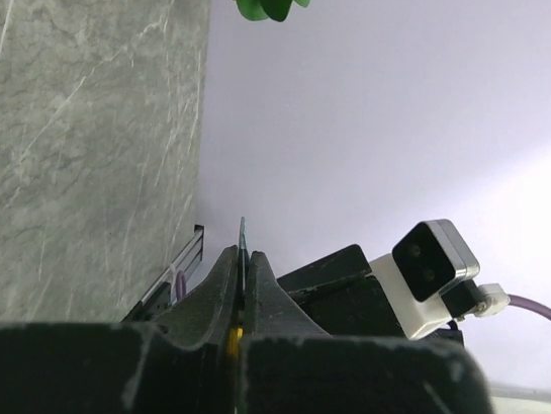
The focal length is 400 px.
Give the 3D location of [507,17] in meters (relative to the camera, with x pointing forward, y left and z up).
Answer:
(0.583, -0.337, 0.275)

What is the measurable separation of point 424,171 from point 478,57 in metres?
0.187

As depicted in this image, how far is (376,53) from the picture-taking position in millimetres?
616

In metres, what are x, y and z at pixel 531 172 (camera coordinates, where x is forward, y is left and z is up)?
(0.648, -0.414, 0.056)

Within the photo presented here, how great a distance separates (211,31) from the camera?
24.75 inches

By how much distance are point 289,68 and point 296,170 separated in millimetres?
168

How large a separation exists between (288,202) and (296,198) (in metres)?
0.016

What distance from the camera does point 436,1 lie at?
58.6 centimetres

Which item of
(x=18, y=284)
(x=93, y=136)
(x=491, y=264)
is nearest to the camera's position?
(x=18, y=284)

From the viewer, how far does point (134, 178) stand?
16.76 inches

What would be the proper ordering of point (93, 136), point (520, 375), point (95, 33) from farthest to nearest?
point (520, 375), point (93, 136), point (95, 33)

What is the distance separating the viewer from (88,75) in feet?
1.012

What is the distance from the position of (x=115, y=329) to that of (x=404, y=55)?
2.172ft

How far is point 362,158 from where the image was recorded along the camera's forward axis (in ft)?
2.192

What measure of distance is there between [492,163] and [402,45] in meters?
0.241

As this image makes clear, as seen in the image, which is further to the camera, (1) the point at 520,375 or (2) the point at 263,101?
(1) the point at 520,375

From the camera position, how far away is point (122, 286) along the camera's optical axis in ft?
1.427

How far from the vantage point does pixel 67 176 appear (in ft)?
0.987

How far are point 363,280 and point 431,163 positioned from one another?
459 mm

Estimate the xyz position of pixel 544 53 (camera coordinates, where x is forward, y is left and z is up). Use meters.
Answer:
(0.592, -0.397, 0.227)

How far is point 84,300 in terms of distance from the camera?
356mm

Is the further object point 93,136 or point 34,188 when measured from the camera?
point 93,136

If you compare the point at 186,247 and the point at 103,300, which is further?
the point at 186,247
